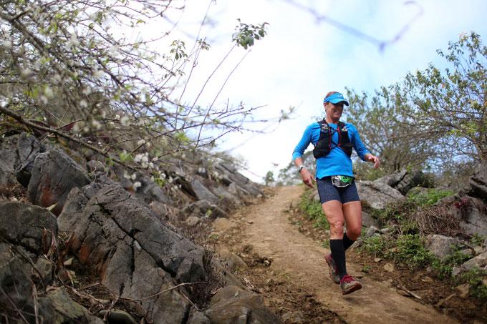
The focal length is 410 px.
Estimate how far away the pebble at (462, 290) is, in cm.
506.6
